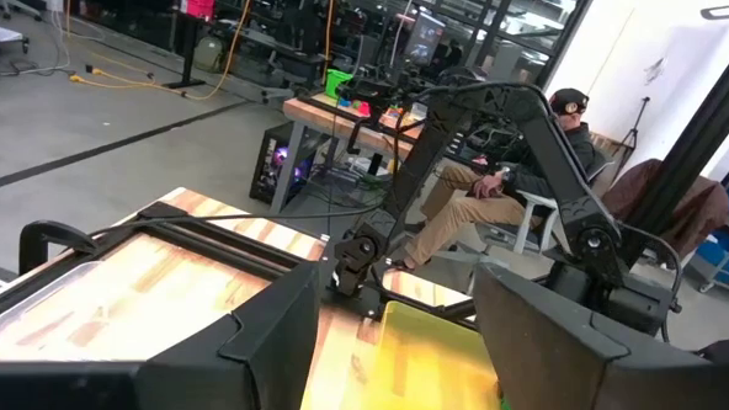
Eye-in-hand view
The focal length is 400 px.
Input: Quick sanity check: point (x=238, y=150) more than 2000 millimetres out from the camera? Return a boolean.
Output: true
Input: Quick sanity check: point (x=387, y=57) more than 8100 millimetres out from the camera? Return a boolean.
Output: false
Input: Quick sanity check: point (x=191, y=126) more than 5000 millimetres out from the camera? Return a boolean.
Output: false
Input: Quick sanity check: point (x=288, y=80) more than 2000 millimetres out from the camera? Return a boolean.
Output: true
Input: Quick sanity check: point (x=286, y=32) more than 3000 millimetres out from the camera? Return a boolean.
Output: true
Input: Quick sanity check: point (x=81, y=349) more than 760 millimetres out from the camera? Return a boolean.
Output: false
